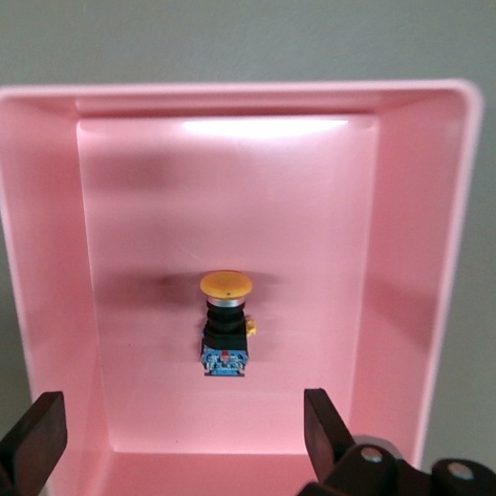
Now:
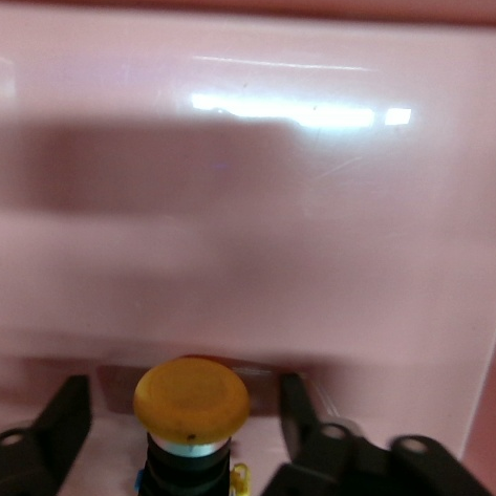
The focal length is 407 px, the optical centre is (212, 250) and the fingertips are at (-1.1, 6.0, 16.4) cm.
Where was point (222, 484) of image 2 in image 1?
[242, 325]
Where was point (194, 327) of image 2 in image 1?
[222, 256]
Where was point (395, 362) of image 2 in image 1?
[319, 271]
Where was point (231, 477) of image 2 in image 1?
[246, 322]
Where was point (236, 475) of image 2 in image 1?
[248, 321]
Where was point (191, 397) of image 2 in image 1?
[226, 281]
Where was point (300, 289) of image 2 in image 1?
[271, 234]
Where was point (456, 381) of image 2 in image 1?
[350, 281]
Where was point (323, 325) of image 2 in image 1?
[284, 253]
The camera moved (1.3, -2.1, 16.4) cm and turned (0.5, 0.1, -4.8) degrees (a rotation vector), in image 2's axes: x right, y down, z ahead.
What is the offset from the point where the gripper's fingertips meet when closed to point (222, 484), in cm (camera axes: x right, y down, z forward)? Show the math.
Same point in image 1: (242, 325)
Lens distortion: small
Without the rotation = (242, 325) rotated by (-0.5, -0.1, 4.8) degrees = (235, 331)
Parallax in y = 331 - 484 = -153 px
Pixels from centre = 331 - 250 = 81 px
Depth = (focal length × move down - pixels from centre × move ahead) / parallax = (407 × (-2.1) - 81 × 16.4) / (-153) = (-854.7 - 1328.4) / (-153) = -2183.1 / (-153) = 14.3 cm
Right of the camera = (x - centre x) × depth / focal length = (222 - 212) × 14.3 / 407 = 0.4 cm
Down from the camera = (y - centre y) × depth / focal length = (484 - 250) × 14.3 / 407 = 8.2 cm
Offset = (right, down, depth) - fingertips = (0.4, 8.2, 14.3) - (-1.1, 6.0, 16.4) = (1.5, 2.2, -2.1) cm
Between the fingers? no
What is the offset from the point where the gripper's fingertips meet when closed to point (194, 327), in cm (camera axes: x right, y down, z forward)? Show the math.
Same point in image 1: (222, 256)
Lens distortion: small
Without the rotation = (222, 256) rotated by (-0.5, -0.1, 4.8) degrees = (221, 260)
Parallax in y = 260 - 327 = -67 px
Pixels from centre = 260 - 250 = 10 px
Depth = (focal length × move down - pixels from centre × move ahead) / parallax = (407 × (-2.1) - 10 × 16.4) / (-67) = (-854.7 - 164) / (-67) = -1018.7 / (-67) = 15.2 cm
Right of the camera = (x - centre x) × depth / focal length = (194 - 212) × 15.2 / 407 = -0.7 cm
Down from the camera = (y - centre y) × depth / focal length = (327 - 250) × 15.2 / 407 = 2.9 cm
Offset = (right, down, depth) - fingertips = (-0.7, 2.9, 15.2) - (-1.1, 6.0, 16.4) = (0.4, -3.1, -1.2) cm
Between the fingers? no
